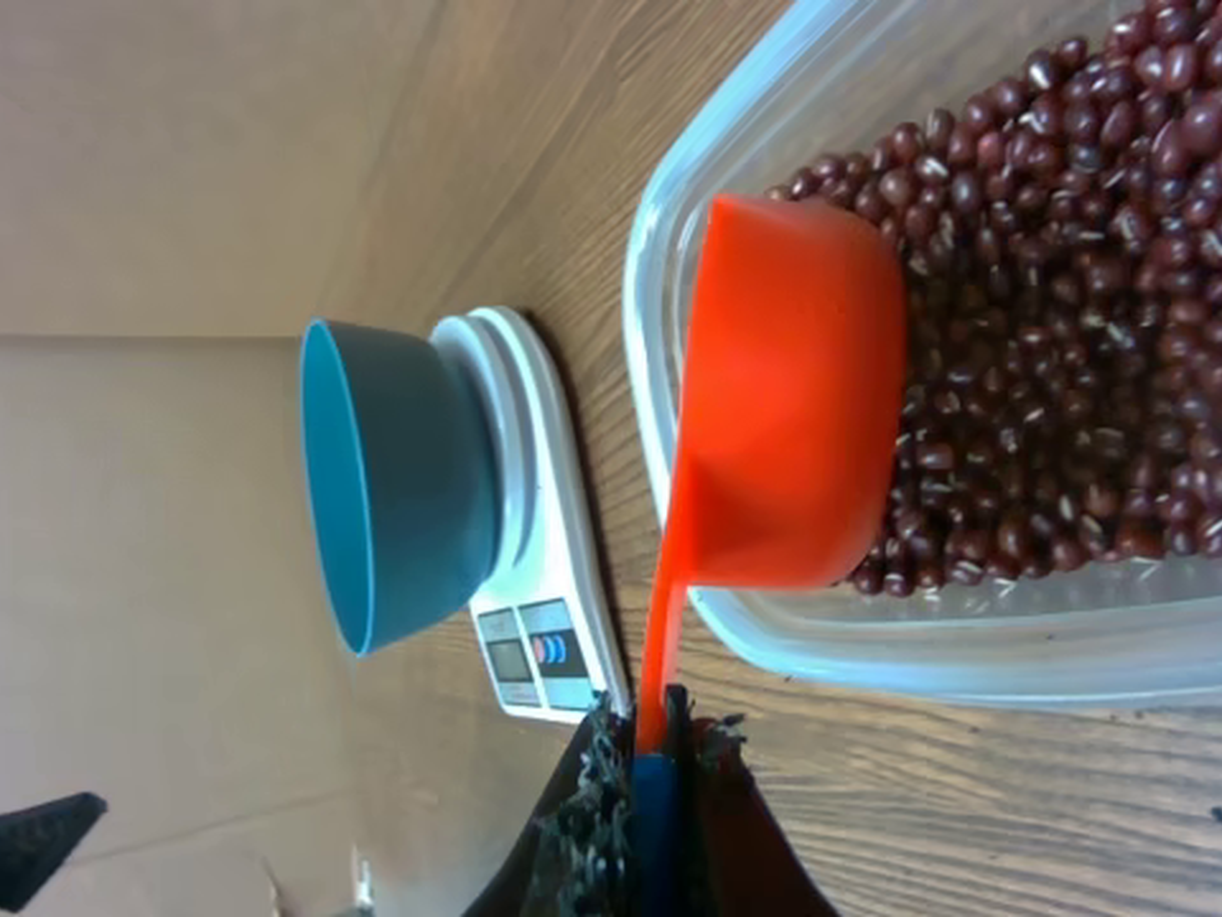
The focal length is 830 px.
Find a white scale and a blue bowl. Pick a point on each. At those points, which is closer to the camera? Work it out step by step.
White scale: pixel (538, 607), depth ≈ 41.0 cm
Blue bowl: pixel (395, 441), depth ≈ 34.6 cm
Compare the depths: 34.6 < 41.0
Closer to the camera: blue bowl
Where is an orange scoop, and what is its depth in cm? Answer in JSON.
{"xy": [793, 523], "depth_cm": 10.7}
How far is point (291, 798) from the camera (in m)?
1.071
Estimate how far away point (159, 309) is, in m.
0.955
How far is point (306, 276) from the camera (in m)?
0.924
